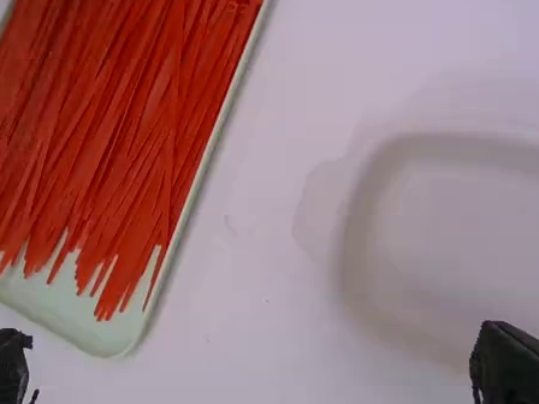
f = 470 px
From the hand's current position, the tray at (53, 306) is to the left.
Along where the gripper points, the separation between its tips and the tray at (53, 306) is 22.7 cm.
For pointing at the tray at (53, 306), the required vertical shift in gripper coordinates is down.
